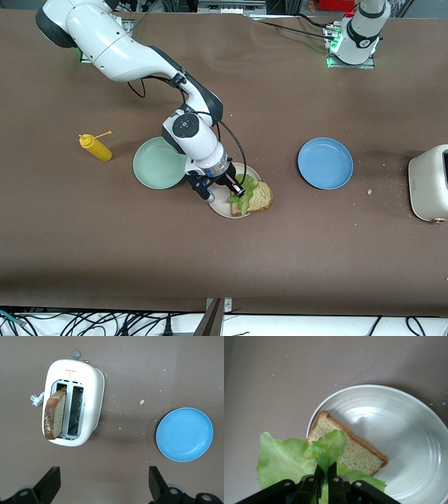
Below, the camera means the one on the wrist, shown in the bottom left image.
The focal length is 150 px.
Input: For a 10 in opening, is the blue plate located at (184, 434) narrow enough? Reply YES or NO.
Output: YES.
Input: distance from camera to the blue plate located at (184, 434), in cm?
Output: About 53.9 cm.
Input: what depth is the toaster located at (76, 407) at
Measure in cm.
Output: About 42.5 cm.
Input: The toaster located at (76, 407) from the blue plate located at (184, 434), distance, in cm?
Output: About 38.8 cm.
